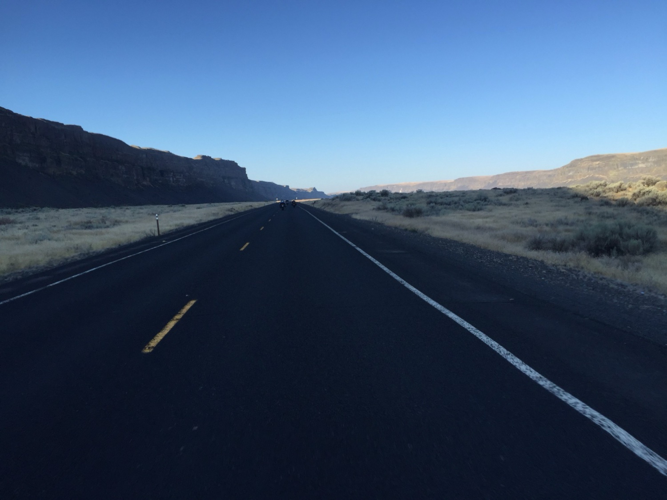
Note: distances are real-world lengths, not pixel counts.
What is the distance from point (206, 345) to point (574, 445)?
4.29 meters

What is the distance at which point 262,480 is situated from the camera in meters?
2.65

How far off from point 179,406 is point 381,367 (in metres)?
2.20

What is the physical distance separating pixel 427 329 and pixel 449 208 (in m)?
34.6

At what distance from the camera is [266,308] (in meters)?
6.93

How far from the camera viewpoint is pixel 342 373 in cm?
427

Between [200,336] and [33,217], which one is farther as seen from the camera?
[33,217]

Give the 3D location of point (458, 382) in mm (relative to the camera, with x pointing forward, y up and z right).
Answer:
(4023, -1419, 1341)

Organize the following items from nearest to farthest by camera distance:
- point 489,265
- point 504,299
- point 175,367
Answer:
1. point 175,367
2. point 504,299
3. point 489,265

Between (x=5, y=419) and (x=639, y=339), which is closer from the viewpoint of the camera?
(x=5, y=419)

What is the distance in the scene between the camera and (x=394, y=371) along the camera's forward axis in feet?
14.1

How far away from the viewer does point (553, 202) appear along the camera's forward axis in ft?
123

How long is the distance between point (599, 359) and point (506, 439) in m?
2.34

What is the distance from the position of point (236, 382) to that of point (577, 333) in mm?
4773

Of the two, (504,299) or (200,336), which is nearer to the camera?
(200,336)

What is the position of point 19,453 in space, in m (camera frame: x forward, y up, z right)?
(3.04, -1.64, -2.54)

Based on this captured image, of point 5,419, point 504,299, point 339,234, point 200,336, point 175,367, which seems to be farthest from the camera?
point 339,234

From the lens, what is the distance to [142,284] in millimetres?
9297

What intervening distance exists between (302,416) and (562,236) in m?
15.8

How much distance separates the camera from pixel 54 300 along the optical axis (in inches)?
318

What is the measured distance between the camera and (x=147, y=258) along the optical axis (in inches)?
535

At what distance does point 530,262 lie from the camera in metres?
11.4

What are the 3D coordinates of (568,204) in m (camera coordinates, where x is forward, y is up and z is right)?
(34.97, 4.26, 21.84)
